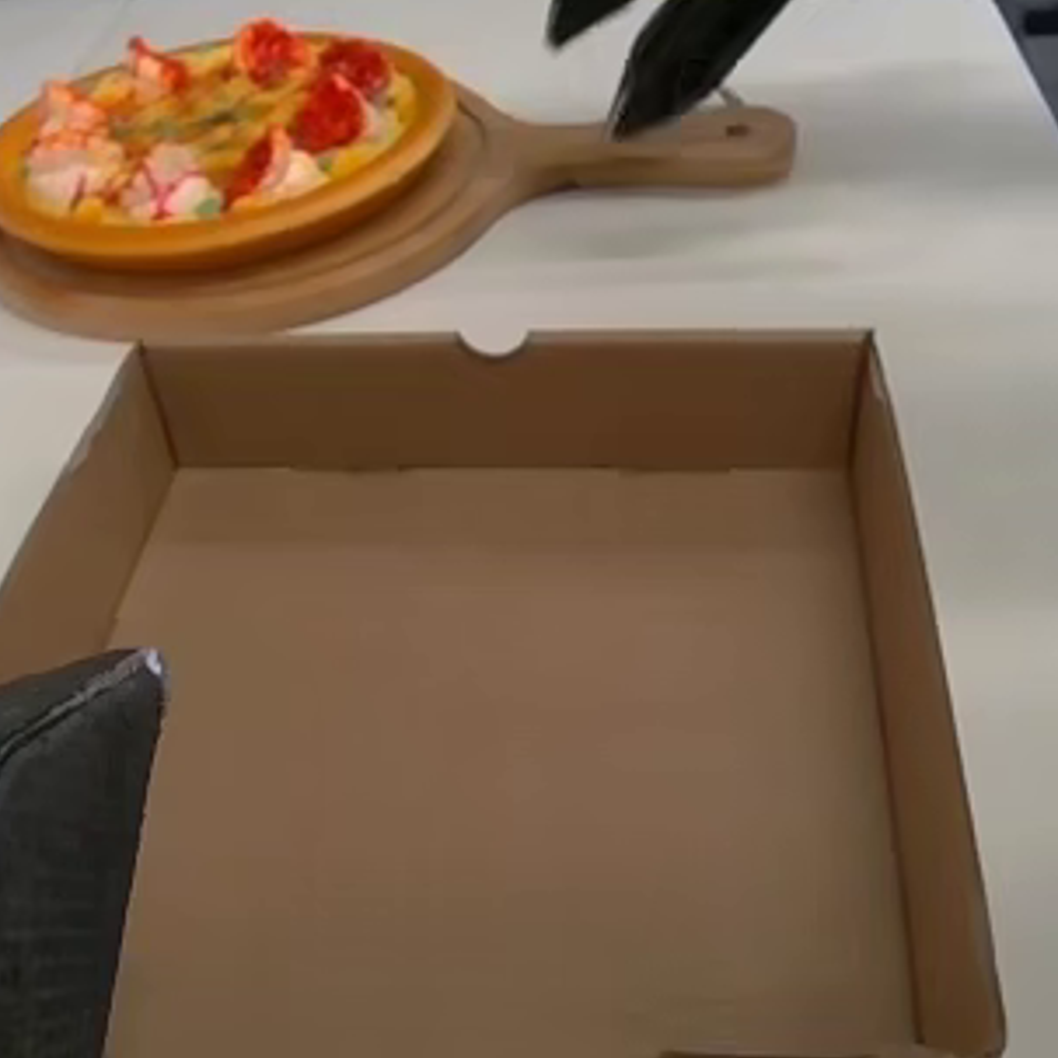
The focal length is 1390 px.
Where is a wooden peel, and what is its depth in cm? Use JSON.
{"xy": [494, 162], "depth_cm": 50.8}
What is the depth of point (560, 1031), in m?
0.261
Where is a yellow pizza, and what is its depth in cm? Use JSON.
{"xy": [246, 123], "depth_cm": 51.4}
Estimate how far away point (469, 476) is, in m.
0.387
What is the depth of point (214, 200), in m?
0.468
